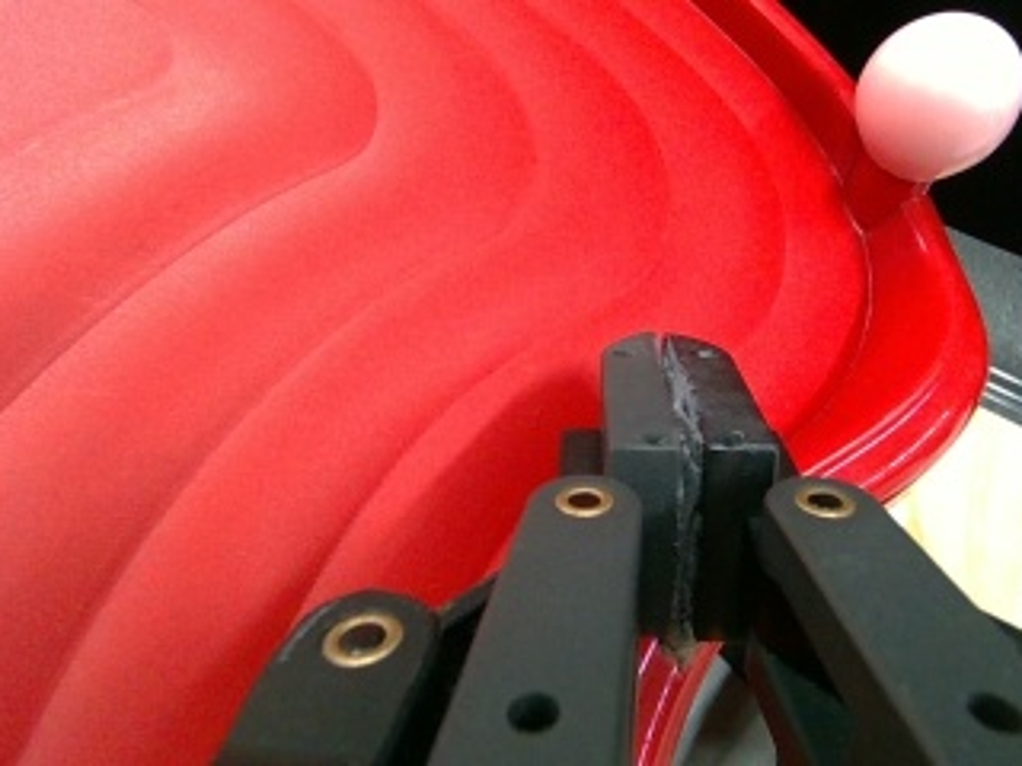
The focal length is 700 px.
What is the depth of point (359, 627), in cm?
6.2
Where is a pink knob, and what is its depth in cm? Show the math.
Pixel: (940, 94)
Opposite edges: (885, 40), (993, 149)
Size in the image = sqrt((993 - 885)**2 + (149 - 40)**2) = 153 px
Actual size ~ 3.1 cm
Depth = focal length * actual size / size in the image = 700 * 3.1 / 153 = 14.2 cm
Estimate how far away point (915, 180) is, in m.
0.148
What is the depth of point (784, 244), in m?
0.157
